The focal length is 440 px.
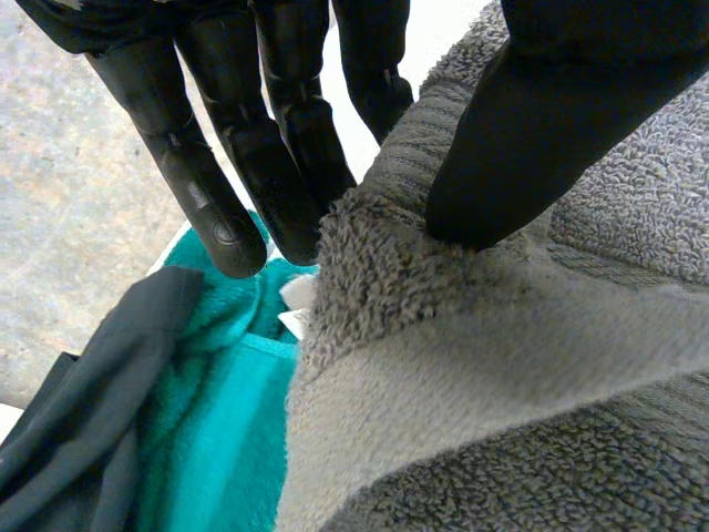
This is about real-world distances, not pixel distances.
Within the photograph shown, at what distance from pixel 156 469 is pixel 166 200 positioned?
0.442 metres

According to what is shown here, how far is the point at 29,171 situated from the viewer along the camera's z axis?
50.6 centimetres

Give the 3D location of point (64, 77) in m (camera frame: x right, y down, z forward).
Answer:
(-0.337, -0.223, 0.499)

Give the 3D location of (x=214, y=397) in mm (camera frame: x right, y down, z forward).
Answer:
(-75, 67, 229)

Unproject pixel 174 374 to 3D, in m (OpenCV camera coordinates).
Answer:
(-0.095, 0.055, 0.228)

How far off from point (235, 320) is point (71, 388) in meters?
0.082

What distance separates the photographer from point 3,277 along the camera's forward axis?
52.1 centimetres

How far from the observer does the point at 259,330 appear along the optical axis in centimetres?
24.4

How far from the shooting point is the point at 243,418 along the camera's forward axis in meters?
0.204

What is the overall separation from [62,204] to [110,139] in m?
0.099

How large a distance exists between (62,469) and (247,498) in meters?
0.090

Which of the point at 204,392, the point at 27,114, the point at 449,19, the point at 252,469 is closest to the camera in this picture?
the point at 252,469

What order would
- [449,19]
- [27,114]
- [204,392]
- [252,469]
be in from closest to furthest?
1. [252,469]
2. [204,392]
3. [449,19]
4. [27,114]

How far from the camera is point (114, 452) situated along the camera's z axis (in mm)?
200

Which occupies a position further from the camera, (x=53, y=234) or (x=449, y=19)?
(x=53, y=234)

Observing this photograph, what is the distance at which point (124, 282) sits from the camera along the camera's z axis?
0.590 metres

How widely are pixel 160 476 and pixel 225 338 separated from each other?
3.03 inches

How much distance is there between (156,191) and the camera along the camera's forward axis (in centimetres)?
57.9

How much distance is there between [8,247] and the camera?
20.30 inches

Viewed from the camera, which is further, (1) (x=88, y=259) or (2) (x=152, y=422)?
(1) (x=88, y=259)

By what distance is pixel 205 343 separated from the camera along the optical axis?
0.793ft

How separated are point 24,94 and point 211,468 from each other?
1.661 feet

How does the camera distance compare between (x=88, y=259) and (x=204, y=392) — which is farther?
(x=88, y=259)
